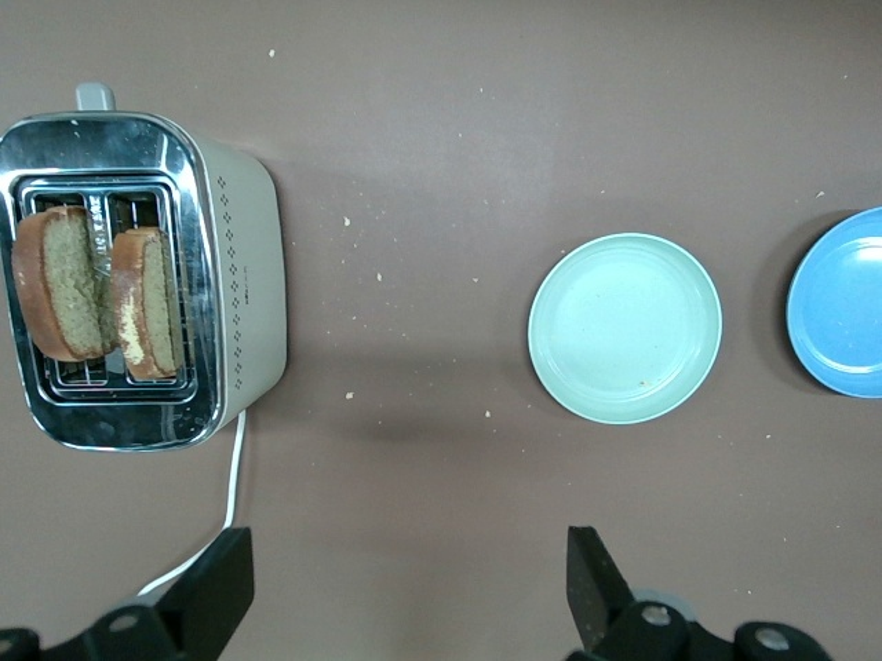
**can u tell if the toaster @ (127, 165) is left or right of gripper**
Left

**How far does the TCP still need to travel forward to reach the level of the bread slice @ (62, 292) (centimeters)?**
18.8 cm

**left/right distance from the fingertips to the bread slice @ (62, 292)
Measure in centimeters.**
Left: 24.0 cm

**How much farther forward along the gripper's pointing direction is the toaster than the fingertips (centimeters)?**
21.4 cm

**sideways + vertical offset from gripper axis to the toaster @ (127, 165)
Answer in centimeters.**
Left: 20.9 cm, up: 16.1 cm

